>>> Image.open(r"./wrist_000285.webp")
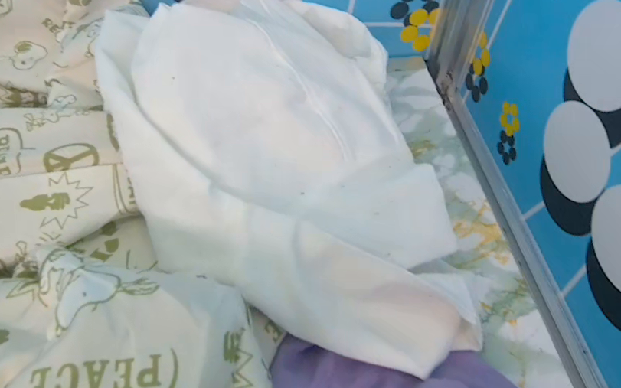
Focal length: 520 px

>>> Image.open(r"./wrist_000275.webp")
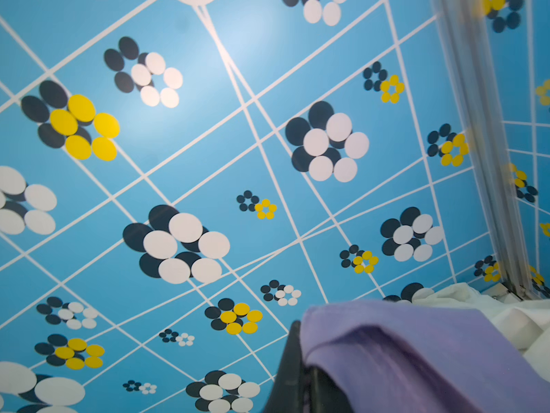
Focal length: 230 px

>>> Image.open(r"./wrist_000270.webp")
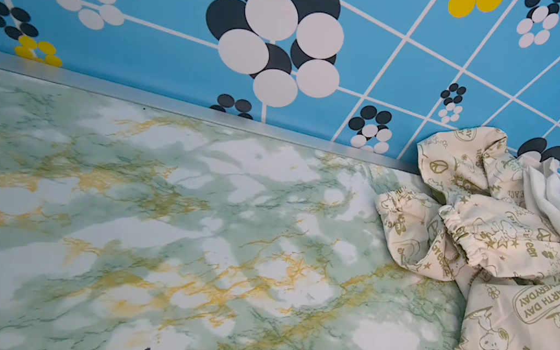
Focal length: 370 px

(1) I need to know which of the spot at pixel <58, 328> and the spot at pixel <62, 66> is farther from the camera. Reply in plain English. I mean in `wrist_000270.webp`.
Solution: The spot at pixel <62, 66> is the farther one.
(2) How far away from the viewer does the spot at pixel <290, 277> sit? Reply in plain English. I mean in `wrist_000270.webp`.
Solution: I'd say 15.9 in.
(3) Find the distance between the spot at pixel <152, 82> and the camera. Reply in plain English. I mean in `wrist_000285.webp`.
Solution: 12.7 in.
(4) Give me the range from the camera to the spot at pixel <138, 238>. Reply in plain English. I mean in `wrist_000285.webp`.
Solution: It's about 12.5 in away.
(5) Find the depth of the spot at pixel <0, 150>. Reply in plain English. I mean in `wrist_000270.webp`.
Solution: Estimated at 15.7 in.
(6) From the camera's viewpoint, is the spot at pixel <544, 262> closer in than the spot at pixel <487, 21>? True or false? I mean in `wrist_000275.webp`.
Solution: False.
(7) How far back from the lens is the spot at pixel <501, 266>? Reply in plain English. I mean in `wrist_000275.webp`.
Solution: It's 18.5 in away.
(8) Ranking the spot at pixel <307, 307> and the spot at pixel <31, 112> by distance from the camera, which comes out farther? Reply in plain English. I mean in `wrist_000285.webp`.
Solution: The spot at pixel <31, 112>, it's more distant.
